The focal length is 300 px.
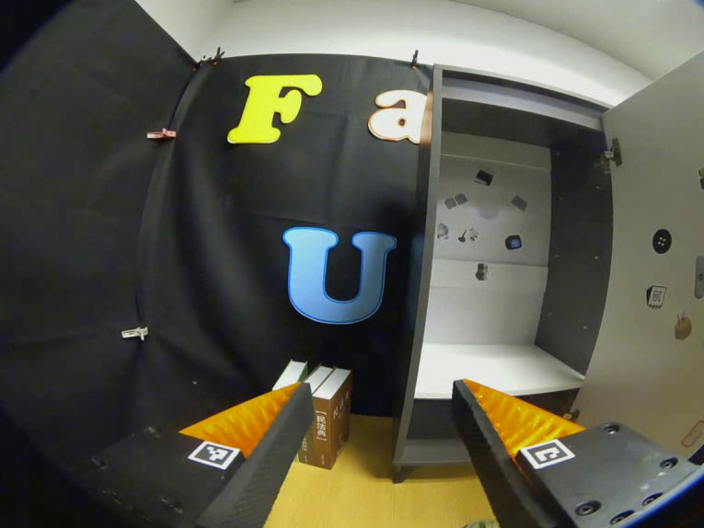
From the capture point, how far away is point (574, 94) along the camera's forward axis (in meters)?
0.36

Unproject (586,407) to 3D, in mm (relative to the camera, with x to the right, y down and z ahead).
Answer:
(426, 320, 356)

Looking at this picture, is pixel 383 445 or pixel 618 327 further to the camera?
pixel 383 445

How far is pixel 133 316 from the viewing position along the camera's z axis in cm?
70.5

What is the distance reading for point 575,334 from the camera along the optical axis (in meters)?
0.48

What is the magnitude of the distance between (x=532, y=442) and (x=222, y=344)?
92.8 centimetres

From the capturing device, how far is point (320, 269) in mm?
854

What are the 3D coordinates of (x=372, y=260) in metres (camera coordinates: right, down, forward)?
(0.058, -0.010, 0.851)

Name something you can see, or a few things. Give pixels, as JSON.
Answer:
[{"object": "wooden table", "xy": [365, 510]}, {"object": "grey cabinet", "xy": [429, 281]}]

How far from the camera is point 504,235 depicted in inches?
27.08

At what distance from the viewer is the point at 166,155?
0.75 meters

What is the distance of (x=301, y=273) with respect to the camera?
0.85m

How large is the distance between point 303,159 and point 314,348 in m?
0.65

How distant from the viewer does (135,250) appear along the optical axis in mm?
716

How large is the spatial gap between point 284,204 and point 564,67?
1.36 m

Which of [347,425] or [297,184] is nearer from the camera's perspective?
[347,425]

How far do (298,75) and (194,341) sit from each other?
3.494 feet

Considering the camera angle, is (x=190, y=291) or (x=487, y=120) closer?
(x=487, y=120)
